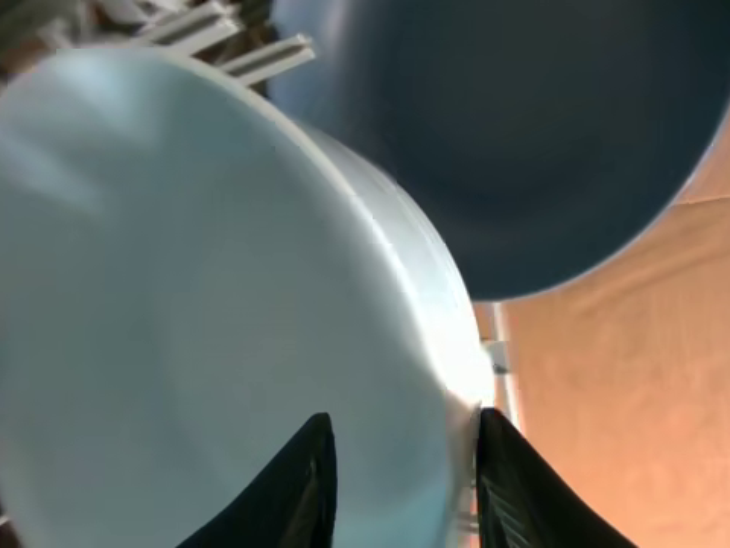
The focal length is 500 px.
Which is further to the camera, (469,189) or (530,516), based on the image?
(469,189)

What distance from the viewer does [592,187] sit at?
0.20m

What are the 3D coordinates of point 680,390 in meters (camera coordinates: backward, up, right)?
(-0.514, -0.126, 0.343)

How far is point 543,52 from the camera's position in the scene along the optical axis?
0.21 meters

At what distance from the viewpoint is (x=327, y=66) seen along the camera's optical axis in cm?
25.3

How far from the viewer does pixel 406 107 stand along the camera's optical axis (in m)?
0.26

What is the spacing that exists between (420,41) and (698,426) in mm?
514

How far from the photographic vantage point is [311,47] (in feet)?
0.78

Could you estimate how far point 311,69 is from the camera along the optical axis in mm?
251

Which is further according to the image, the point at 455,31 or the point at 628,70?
the point at 455,31

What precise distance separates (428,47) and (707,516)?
0.60 meters

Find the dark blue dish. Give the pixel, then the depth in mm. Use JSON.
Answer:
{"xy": [549, 139], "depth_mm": 215}

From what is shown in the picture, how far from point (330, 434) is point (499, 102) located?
193mm

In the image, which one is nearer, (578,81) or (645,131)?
(645,131)

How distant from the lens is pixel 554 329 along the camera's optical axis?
56.5 centimetres

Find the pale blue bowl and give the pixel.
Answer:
(186, 306)

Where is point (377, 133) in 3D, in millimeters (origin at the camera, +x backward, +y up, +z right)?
(-263, 75, 7)

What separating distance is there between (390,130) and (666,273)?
1.265 feet

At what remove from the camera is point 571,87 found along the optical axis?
8.11 inches
